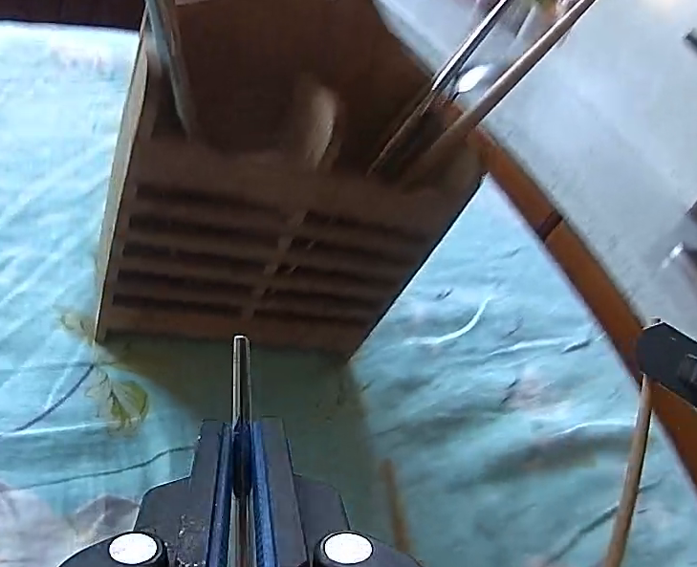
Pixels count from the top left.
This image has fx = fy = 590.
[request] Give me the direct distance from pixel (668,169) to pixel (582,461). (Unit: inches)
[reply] That's roughly 22.4 in.
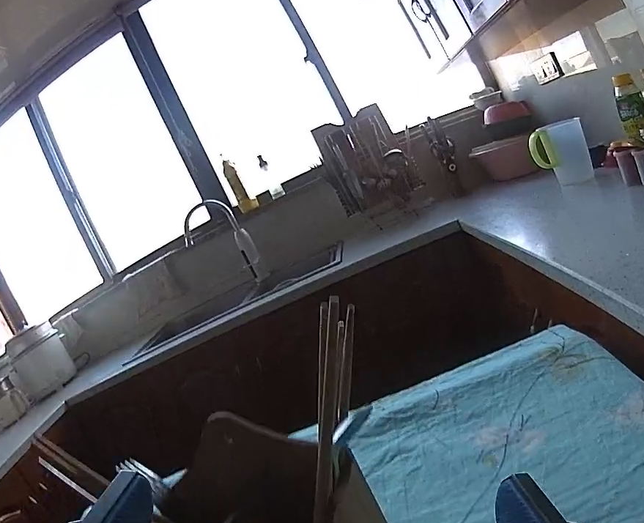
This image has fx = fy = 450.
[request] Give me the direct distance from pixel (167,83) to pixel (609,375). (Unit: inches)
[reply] That's roughly 78.7 in.
